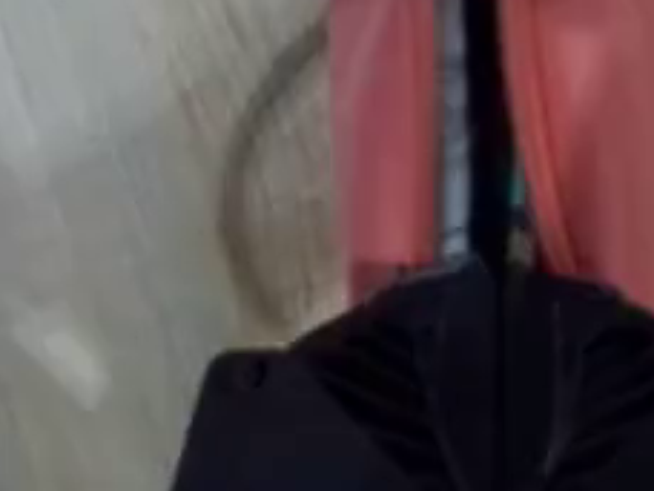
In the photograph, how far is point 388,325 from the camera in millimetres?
163

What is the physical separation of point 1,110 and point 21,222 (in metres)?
0.033

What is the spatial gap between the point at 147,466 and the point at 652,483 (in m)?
0.242

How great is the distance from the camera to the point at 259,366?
0.153 meters

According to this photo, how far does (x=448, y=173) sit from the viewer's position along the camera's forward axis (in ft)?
0.670

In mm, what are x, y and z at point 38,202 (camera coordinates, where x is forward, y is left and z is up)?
(323, 83, 13)

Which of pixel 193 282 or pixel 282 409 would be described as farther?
pixel 193 282

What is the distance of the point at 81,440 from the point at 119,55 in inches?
4.81

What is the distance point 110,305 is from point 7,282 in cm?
3.3

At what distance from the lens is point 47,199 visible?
32.2cm

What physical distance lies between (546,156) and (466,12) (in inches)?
1.25

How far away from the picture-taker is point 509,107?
19.9 centimetres

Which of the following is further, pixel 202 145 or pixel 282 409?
pixel 202 145

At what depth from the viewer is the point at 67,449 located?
346 mm

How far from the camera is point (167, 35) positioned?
296mm

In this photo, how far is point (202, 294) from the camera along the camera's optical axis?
1.039 ft

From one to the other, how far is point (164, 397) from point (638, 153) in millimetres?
180

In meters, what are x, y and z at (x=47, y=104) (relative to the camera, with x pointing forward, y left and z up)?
(0.313, 0.078, 0.040)

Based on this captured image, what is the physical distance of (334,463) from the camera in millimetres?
129

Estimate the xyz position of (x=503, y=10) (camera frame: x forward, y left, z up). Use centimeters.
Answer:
(19.6, -3.3, 4.5)
